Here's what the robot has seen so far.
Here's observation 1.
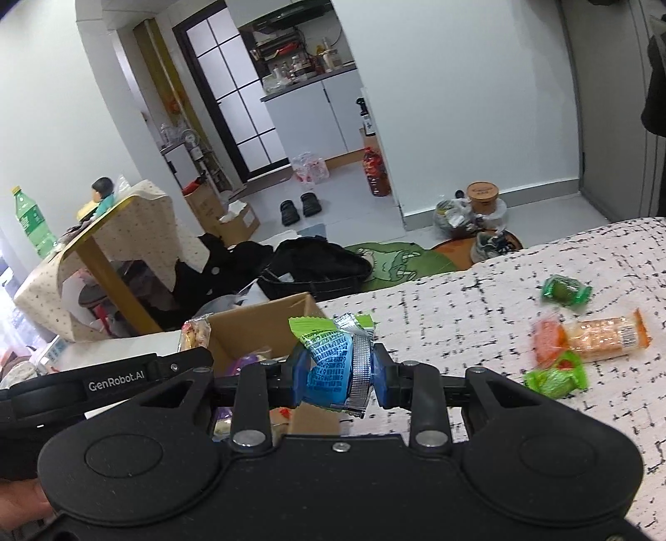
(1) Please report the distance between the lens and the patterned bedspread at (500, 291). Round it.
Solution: About 35 centimetres from the camera.
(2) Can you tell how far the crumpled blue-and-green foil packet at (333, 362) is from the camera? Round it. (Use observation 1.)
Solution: The depth is 13 centimetres.
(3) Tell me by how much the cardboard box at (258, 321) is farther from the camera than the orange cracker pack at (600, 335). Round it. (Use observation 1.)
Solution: 14 centimetres more distance.
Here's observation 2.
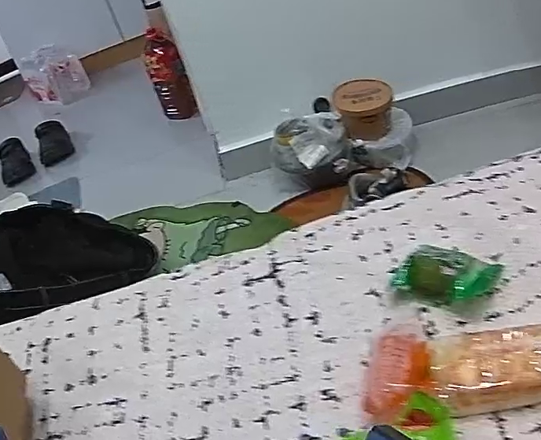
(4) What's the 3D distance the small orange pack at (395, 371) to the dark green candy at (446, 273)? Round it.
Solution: About 7 centimetres, straight-line.
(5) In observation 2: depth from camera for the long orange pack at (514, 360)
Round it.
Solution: About 27 centimetres from the camera.
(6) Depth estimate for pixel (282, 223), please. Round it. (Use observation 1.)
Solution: It's about 192 centimetres away.
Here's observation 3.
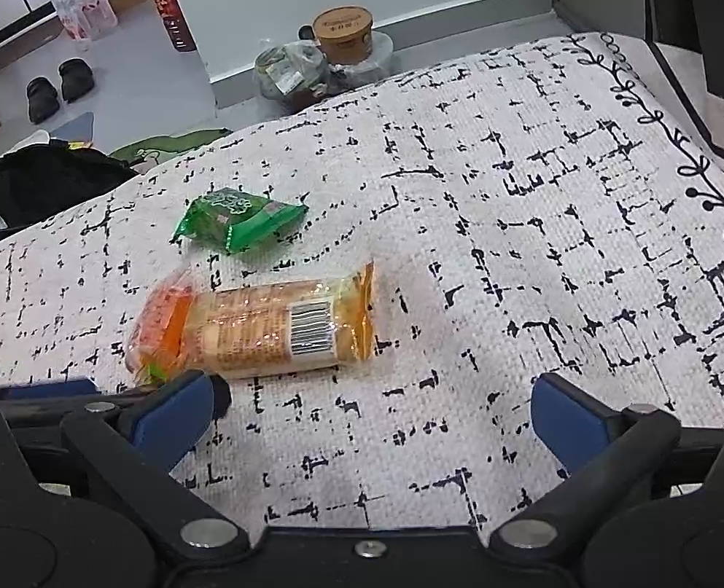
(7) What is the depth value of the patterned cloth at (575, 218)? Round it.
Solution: The camera is 25 centimetres from the patterned cloth at (575, 218).
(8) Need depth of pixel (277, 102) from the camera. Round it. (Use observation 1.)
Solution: Somewhere near 213 centimetres.
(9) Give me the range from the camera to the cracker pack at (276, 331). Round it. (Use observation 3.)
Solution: Approximately 23 centimetres.
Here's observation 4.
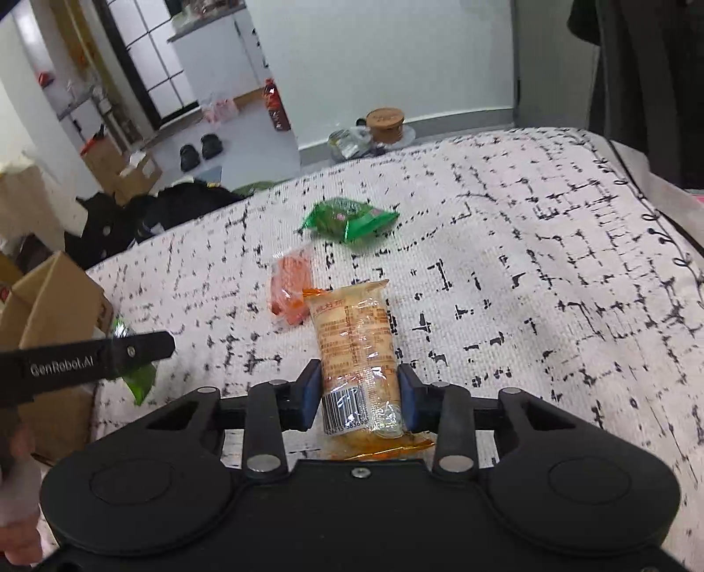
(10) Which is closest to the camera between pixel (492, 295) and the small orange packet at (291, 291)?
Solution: Closer: pixel (492, 295)
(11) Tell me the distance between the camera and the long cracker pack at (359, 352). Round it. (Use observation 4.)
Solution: That's 14 centimetres.
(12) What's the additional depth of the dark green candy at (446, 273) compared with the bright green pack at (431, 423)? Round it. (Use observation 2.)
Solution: That's about 6 centimetres.
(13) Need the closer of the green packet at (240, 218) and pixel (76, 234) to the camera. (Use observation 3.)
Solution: The green packet at (240, 218) sits closer.
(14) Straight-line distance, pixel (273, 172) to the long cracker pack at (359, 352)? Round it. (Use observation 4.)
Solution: ~132 centimetres
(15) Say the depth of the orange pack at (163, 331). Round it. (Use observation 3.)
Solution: Somewhere near 26 centimetres.
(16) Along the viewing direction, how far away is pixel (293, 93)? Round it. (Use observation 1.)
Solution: About 209 centimetres.
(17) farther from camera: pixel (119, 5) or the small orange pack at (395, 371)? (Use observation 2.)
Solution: Probably pixel (119, 5).
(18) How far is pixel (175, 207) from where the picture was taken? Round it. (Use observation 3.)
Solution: Close to 35 centimetres.
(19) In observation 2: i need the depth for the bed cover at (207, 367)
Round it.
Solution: Roughly 37 centimetres from the viewpoint.
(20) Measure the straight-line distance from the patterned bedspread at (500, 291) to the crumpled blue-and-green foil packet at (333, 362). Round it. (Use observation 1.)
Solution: Somewhere around 30 centimetres.
